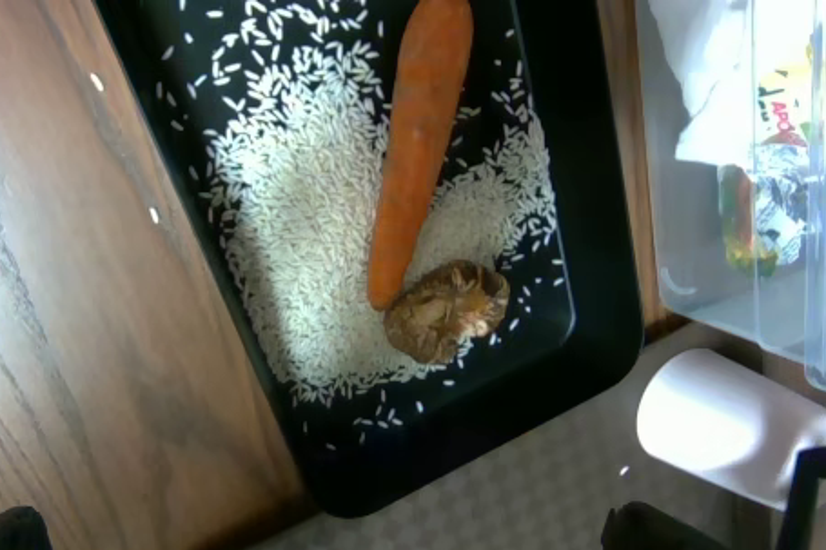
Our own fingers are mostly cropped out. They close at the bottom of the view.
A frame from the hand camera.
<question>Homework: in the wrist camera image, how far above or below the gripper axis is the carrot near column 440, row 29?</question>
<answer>up by 3.0 inches</answer>
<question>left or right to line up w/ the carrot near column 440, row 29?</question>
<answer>right</answer>
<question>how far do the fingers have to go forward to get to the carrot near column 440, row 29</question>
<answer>7.6 inches</answer>
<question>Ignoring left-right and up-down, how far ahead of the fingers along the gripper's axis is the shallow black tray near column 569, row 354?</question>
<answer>8.6 inches</answer>
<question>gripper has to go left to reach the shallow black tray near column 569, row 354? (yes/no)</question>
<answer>no</answer>
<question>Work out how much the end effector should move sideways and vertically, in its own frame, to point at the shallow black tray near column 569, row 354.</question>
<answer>right by 5.3 inches and down by 3.4 inches</answer>
